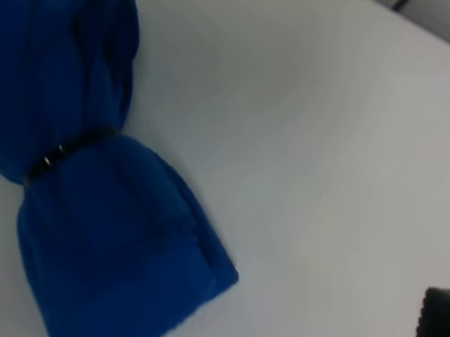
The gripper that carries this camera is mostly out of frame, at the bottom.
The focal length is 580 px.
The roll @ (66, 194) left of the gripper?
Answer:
yep
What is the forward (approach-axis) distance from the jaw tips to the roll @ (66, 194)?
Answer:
That'd be 85 millimeters.
